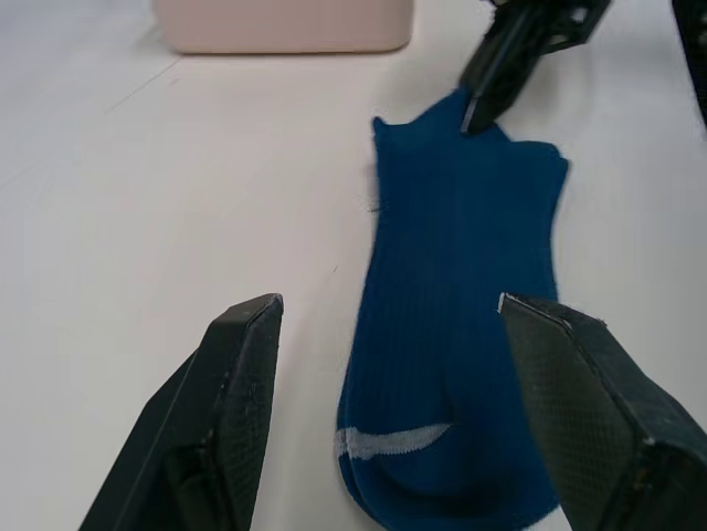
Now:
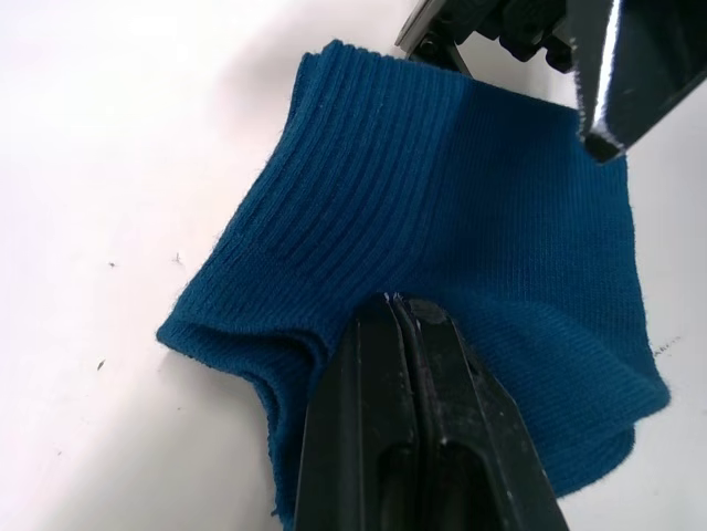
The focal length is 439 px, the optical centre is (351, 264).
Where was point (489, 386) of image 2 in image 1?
on the gripper
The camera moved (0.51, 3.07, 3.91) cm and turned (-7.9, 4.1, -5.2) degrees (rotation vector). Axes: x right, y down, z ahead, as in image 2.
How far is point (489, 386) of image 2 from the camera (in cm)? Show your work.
Match in image 1: it moves with the camera, so can't triangulate
Depth by eye ≈ 6.6 cm
